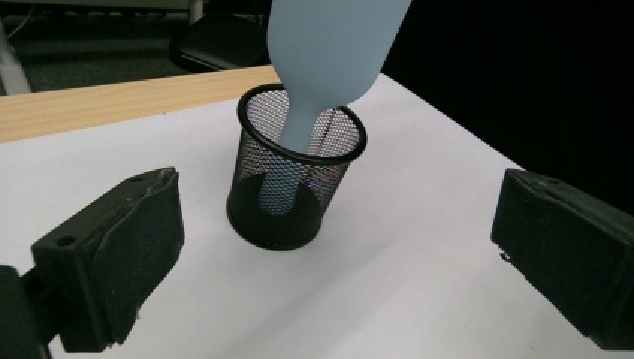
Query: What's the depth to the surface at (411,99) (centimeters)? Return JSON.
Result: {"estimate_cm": 54.1}
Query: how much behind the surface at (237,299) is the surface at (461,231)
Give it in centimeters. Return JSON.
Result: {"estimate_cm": 11.6}
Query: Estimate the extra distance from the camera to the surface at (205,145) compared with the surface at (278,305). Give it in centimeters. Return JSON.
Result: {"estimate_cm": 9.4}
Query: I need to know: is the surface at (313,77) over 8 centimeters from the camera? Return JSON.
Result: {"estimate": true}
